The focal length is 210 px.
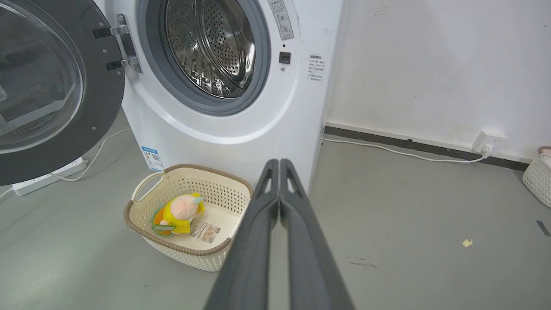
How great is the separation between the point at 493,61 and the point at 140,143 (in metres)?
1.281

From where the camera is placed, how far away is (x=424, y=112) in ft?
2.914

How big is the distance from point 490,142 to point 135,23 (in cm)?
130.0

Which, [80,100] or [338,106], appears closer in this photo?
[80,100]

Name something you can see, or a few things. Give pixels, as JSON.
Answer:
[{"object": "white power strip", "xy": [47, 176]}]

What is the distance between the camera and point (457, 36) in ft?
2.321

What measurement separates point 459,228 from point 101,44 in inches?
44.78

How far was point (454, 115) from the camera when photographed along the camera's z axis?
0.856m

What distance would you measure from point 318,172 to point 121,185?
0.766 metres

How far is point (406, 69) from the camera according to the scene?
2.698ft

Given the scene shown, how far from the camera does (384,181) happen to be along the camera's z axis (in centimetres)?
84.1

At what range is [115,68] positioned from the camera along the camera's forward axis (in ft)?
1.694

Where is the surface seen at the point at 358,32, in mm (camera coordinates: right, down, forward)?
(326, -465, 801)

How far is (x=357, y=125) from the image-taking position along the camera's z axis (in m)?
1.021

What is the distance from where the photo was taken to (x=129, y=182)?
804 millimetres

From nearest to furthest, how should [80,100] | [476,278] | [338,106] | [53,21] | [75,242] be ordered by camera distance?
[53,21]
[80,100]
[476,278]
[75,242]
[338,106]

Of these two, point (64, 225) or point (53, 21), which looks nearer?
point (53, 21)

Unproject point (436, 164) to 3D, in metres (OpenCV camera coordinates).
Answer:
(0.722, 0.052, 0.920)
